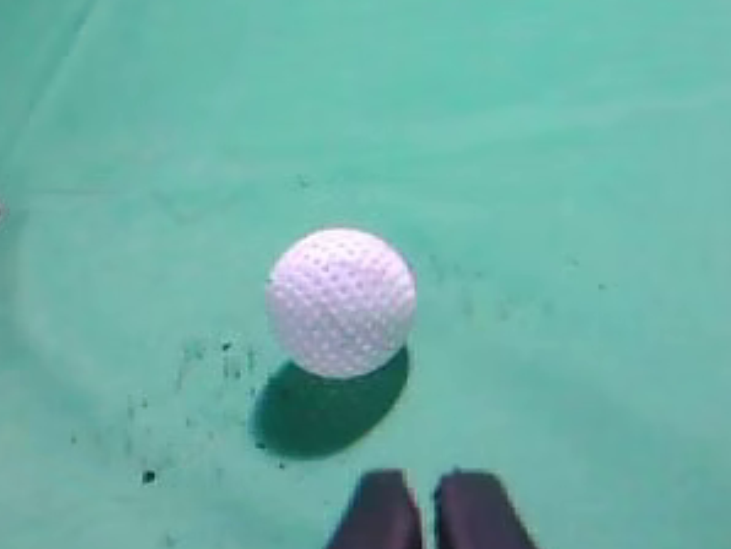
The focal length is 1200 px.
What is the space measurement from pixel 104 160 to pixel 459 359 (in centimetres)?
19.1

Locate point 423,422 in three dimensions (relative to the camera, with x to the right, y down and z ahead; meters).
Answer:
(0.015, 0.037, 0.305)

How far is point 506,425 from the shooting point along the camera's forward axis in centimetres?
29.6

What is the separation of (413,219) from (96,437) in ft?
0.362

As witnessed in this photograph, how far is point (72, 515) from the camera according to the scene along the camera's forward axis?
12.59 inches

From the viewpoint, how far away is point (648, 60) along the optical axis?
15.29 inches

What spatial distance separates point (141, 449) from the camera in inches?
12.96

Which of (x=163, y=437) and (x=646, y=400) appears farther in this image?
(x=163, y=437)

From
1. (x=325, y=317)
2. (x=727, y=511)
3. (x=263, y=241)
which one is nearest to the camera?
(x=727, y=511)

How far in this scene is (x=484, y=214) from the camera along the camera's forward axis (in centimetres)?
35.6

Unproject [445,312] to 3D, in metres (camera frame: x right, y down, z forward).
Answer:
(0.022, 0.010, 0.331)

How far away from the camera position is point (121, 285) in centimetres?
38.8

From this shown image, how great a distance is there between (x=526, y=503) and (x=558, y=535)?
12 millimetres

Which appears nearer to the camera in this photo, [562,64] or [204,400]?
[204,400]

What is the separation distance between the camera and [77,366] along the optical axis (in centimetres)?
36.4

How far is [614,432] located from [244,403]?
103 mm

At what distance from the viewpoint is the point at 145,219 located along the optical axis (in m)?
0.410

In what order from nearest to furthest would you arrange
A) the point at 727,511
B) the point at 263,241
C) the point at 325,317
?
the point at 727,511 → the point at 325,317 → the point at 263,241

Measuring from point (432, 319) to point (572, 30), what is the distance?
0.140 metres

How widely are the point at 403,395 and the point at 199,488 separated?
0.057 metres

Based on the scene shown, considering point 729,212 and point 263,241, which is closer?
point 729,212

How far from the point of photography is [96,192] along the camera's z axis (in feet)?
1.424

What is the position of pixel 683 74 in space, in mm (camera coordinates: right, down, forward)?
(101, -64, 376)
